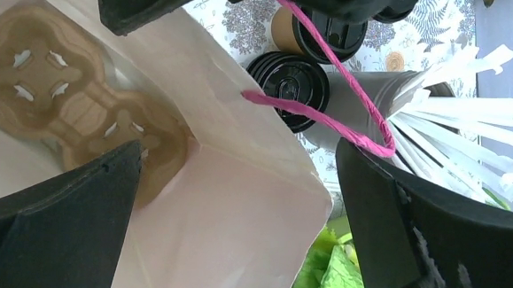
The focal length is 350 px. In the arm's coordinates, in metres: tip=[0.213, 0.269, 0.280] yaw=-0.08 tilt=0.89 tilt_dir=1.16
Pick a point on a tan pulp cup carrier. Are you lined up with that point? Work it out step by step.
Tan pulp cup carrier: at (32, 74)
Where the gripper would land if lowered straight down: (156, 111)
Error right in the image ≈ -0.120 m
Error up in the image ≈ 0.037 m
Image right, in the arm's axes = (cos(yaw), sin(yaw)) = (cos(-0.08), sin(-0.08)) = (0.997, -0.080)
Image up, in the arm's axes = (-sin(yaw), cos(yaw)) = (0.080, 0.997)
Move = error right × image right + error up × image up = -0.120 × (0.997, -0.080) + 0.037 × (0.080, 0.997) = (-0.117, 0.046) m
New position = tip + move = (0.213, 0.269) + (-0.117, 0.046) = (0.096, 0.315) m
Distance to move = √((-0.117)² + 0.046²) = 0.126 m
Lined up (within 0.02 m)? 0.126 ≥ 0.02, so no
